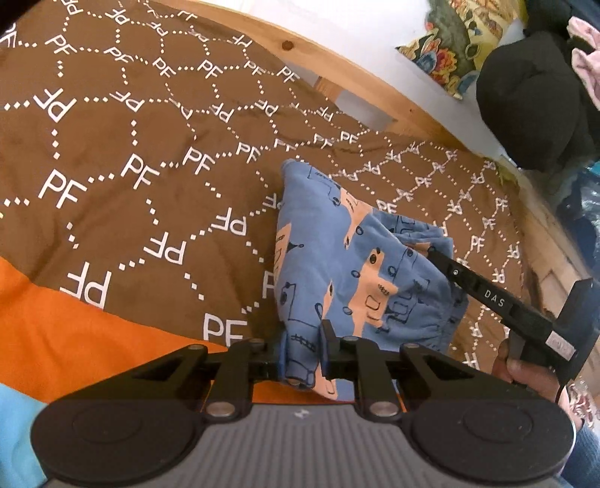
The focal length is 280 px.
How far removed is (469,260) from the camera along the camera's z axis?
407mm

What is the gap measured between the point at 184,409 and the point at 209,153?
10.61 inches

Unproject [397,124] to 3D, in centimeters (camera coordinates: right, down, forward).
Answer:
(20.3, -29.1, 52.5)

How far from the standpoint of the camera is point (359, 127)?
484mm

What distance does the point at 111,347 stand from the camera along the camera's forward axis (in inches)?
5.28

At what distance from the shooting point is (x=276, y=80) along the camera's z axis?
384mm

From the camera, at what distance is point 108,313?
0.476 ft

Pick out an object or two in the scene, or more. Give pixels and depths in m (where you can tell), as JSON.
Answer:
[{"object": "patterned pillow", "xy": [449, 49], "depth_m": 0.449}, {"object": "orange band", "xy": [93, 345]}, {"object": "wooden bed rail", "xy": [337, 64], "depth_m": 0.416}, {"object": "pants", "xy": [329, 255]}, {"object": "brown PF-patterned bedspread", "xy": [131, 158], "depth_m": 0.192}]

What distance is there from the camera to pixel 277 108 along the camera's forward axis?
367 millimetres

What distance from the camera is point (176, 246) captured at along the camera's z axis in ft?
0.68

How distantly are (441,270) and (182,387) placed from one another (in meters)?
0.24

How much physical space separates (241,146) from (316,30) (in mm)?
342

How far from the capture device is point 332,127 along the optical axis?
445mm

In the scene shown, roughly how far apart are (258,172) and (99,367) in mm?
262

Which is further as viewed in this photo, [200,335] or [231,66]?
[231,66]

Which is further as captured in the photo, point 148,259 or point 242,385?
point 148,259

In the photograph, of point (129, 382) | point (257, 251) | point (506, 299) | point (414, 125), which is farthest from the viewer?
point (414, 125)

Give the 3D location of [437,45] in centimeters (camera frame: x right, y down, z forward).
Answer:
(31.1, -49.8, 44.4)
